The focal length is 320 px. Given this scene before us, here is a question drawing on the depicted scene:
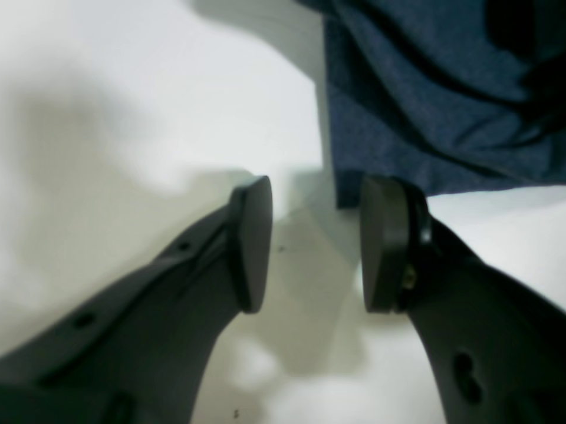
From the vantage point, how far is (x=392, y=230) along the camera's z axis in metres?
0.078

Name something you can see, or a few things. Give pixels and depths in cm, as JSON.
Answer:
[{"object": "shirt", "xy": [471, 89], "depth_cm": 11.0}]

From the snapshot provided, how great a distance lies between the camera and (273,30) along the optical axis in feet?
0.405

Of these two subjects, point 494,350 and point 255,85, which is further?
point 255,85

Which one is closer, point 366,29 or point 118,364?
point 118,364

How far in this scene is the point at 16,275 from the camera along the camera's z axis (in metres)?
0.139

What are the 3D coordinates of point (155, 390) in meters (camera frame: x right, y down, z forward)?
(-0.024, 0.035, 0.065)

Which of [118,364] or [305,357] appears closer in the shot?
[118,364]

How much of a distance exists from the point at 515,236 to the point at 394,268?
0.222 feet

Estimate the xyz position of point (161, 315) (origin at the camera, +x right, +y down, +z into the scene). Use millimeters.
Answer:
(-23, 20, 66)

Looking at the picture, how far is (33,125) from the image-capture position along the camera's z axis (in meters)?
0.138

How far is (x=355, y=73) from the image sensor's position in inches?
4.68

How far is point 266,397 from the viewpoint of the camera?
0.407 feet

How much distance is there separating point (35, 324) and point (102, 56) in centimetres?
10.8

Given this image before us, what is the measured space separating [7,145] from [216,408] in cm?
13.1

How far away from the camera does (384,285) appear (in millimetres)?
83

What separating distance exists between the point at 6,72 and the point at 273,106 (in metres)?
0.106

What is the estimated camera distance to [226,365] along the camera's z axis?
0.415ft
